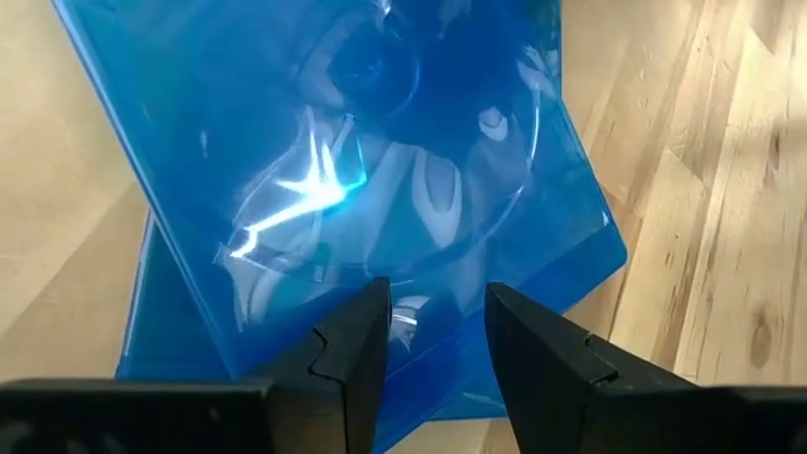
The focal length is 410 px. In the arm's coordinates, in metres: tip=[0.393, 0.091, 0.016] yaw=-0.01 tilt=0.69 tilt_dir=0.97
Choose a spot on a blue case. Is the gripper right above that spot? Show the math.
Blue case: pixel (346, 131)
Going straight down, the gripper lands at: (435, 302)
Error right in the picture ≈ -0.028 m
Error up in the picture ≈ 0.044 m
Picture right, in the arm's axes = (cos(yaw), sin(yaw)) = (cos(-0.01), sin(-0.01)) = (1.000, -0.010)
Picture up, in the arm's axes = (-sin(yaw), cos(yaw)) = (0.010, 1.000)
Move = error right · picture right + error up · picture up = -0.028 · (1.000, -0.010) + 0.044 · (0.010, 1.000) = (-0.028, 0.044) m
New position = tip + move = (0.393, 0.091) + (-0.028, 0.044) = (0.365, 0.135) m
Distance to move = √((-0.028)² + 0.044²) = 0.052 m
Lined up (within 0.02 m)? 0.052 ≥ 0.02, so no
